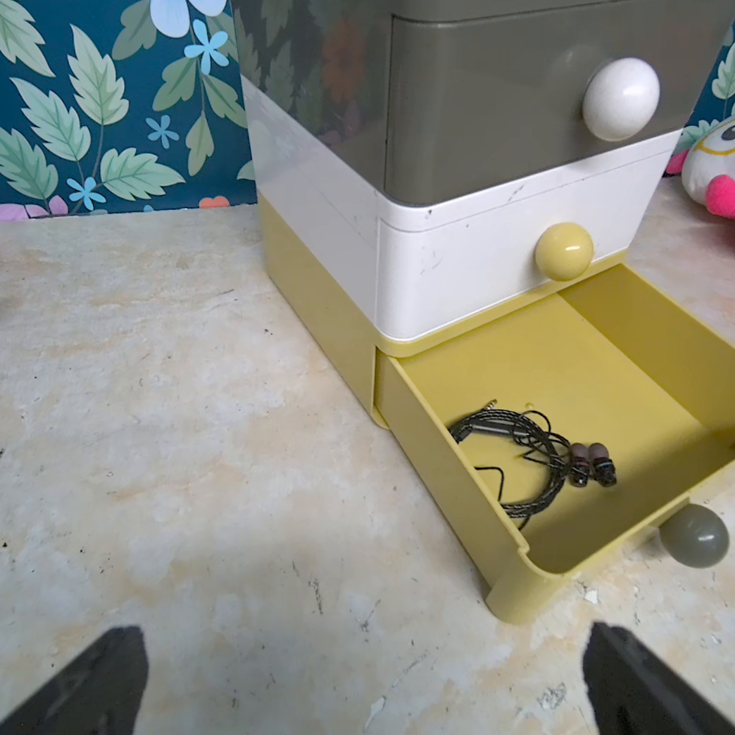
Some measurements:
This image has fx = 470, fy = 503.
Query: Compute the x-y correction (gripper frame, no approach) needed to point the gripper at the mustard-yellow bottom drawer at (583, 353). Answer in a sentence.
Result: To line the gripper up with the mustard-yellow bottom drawer at (583, 353) in its own frame, it should move 15.6 centimeters right and 5.3 centimeters down.
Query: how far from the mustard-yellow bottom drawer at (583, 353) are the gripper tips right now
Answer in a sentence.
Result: The mustard-yellow bottom drawer at (583, 353) is located 30.7 centimeters from the end effector's fingertips.
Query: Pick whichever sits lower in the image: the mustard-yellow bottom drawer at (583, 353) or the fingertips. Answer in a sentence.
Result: The fingertips are lower in the image.
